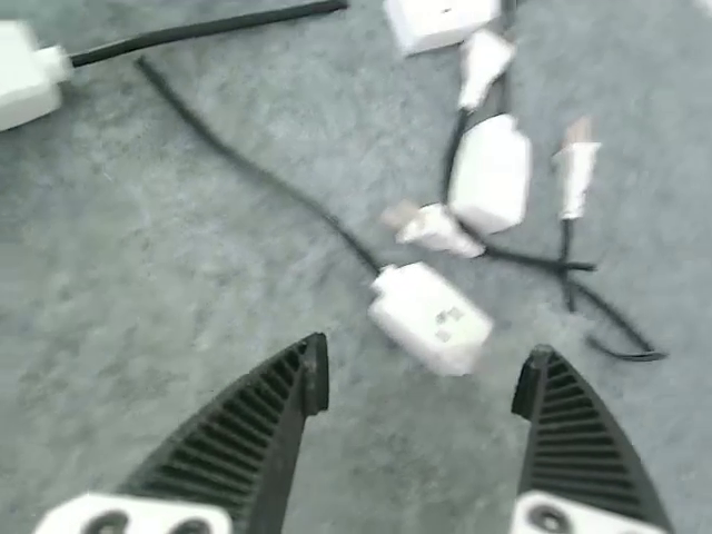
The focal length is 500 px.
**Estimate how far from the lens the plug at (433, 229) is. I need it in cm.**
approx. 23.0 cm

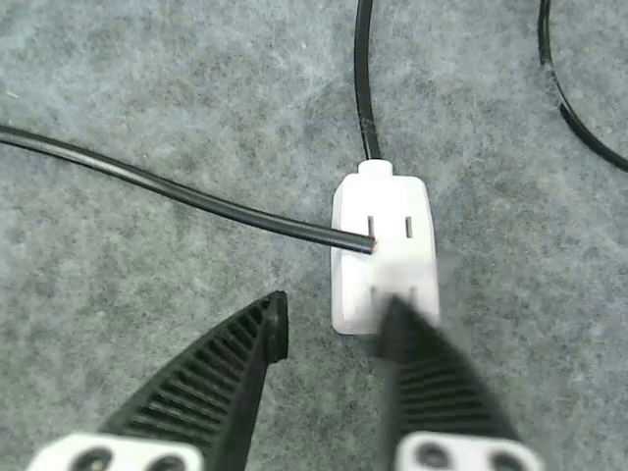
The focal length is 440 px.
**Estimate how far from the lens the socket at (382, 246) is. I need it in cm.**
approx. 13.3 cm

